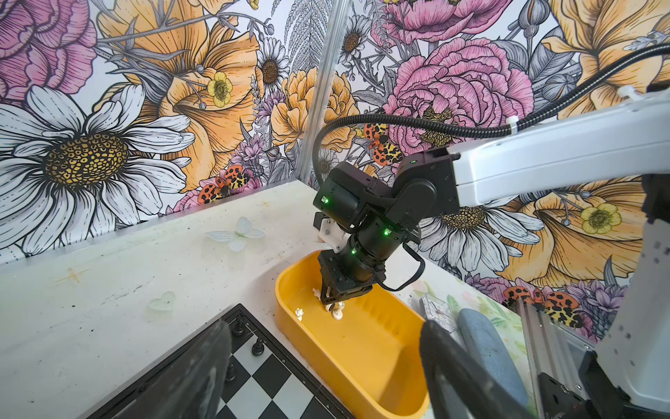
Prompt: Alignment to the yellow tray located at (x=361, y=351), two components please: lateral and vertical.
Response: Jog 58 millimeters right and 276 millimeters down.

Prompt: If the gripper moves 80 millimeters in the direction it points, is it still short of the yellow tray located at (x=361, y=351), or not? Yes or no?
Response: Yes.

